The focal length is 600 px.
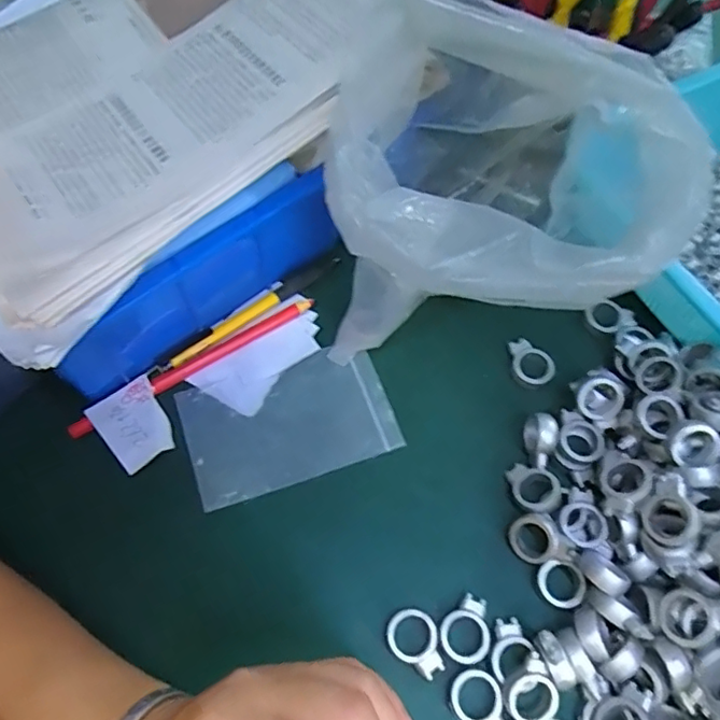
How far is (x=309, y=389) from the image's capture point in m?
0.380

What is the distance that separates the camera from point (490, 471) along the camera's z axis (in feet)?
1.172

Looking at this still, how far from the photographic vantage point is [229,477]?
1.164 ft

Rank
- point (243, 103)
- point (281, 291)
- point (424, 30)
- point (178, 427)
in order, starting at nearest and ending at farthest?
point (424, 30) → point (243, 103) → point (178, 427) → point (281, 291)

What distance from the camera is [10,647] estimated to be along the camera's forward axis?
25.8 cm

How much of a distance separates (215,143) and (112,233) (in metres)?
0.071

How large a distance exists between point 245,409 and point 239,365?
1.22 inches

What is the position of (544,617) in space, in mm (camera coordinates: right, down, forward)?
(99, 139, 318)

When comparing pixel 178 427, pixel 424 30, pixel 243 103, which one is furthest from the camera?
pixel 178 427

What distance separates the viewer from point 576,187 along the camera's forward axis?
338 mm

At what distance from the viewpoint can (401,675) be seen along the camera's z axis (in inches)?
11.92

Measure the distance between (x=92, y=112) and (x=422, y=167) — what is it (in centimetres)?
20.1

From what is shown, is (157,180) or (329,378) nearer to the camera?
(157,180)

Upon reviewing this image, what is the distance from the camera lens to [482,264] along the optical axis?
26.5cm

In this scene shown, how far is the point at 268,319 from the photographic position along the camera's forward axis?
40.0 cm

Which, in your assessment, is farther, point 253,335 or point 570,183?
point 253,335

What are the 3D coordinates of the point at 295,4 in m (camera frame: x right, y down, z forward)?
(-0.037, -0.203, 0.346)

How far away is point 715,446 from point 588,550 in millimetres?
87

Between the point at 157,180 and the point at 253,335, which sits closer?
the point at 157,180

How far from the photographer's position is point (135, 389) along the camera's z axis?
373 millimetres

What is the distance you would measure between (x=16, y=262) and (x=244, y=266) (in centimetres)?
14.1

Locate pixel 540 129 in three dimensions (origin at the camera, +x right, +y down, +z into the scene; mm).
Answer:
(113, -144, 375)

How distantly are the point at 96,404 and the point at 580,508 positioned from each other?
0.966 ft
